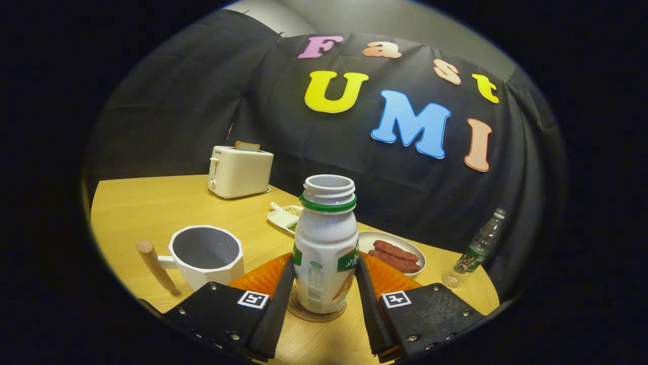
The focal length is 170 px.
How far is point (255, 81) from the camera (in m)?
0.93
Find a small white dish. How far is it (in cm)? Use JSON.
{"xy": [284, 216], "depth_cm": 42.7}
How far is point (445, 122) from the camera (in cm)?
55.4
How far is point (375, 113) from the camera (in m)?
0.67
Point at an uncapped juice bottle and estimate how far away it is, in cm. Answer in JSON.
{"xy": [325, 248], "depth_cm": 10.4}
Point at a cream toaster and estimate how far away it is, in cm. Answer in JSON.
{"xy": [239, 171], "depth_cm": 50.3}
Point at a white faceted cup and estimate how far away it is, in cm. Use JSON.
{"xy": [206, 257], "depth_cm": 14.6}
